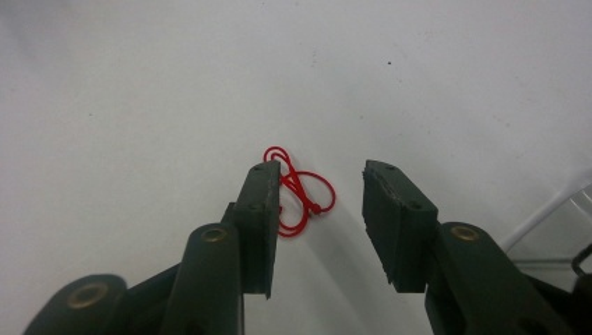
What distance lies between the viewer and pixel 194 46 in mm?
172

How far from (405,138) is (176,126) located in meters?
0.116

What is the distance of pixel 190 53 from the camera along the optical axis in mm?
170

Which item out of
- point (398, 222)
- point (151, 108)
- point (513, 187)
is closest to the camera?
point (398, 222)

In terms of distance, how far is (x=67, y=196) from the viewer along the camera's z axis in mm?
149

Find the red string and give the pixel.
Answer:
(303, 197)

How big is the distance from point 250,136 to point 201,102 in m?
0.034

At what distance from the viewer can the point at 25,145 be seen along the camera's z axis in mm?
160

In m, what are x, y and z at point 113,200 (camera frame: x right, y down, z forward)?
(-0.088, 0.016, 0.147)

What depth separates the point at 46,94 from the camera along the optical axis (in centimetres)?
16.9

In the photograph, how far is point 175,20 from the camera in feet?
0.586

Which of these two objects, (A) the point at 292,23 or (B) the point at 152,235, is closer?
(B) the point at 152,235

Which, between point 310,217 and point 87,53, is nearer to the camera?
point 310,217

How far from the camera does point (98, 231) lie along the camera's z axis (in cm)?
14.3

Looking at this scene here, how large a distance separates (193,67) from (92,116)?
6.0 cm

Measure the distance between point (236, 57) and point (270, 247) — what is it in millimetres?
126

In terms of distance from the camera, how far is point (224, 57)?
168 millimetres

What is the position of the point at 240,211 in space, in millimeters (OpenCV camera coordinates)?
(-13, 11, 74)
